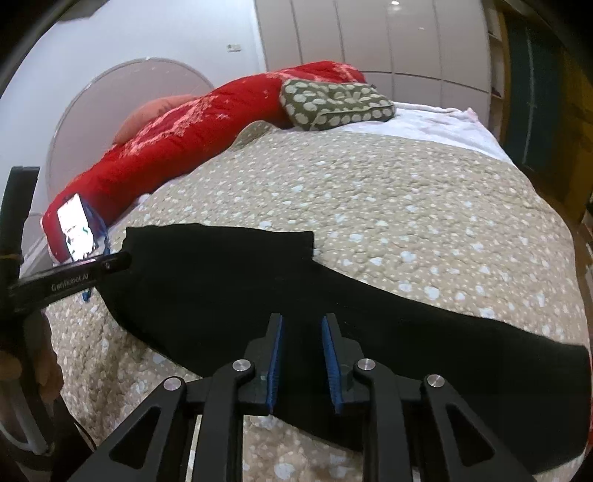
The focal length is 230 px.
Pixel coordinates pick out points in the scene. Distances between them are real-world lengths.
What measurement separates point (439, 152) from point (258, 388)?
534mm

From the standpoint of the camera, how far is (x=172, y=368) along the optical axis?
159 millimetres

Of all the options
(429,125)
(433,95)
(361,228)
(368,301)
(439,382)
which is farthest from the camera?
(433,95)

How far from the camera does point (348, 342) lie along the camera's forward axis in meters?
0.09

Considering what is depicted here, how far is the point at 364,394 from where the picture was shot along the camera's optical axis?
0.214 ft

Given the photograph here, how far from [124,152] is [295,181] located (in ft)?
2.16

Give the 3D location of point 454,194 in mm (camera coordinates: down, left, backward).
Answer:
(-105, -237, -277)

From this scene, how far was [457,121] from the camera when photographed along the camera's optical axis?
2.194 ft

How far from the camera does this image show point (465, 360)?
11.8 centimetres

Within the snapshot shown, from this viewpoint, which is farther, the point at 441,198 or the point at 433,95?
the point at 433,95

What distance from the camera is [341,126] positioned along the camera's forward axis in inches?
23.60

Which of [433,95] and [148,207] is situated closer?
[148,207]

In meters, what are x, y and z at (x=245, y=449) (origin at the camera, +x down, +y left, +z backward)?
(0.124, 0.035, -0.112)

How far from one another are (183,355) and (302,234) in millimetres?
156

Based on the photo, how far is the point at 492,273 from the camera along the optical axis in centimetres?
17.1

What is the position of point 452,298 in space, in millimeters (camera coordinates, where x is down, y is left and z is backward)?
(31, -136, -167)

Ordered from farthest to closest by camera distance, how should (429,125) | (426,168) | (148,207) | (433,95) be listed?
(433,95), (429,125), (148,207), (426,168)

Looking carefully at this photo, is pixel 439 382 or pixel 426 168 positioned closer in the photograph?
pixel 439 382

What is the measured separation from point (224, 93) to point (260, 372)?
78.4cm

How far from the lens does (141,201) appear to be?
1.390 ft

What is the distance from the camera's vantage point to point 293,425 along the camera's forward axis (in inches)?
4.57

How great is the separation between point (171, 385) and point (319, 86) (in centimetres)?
83.0

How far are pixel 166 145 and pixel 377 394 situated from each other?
61.9 centimetres
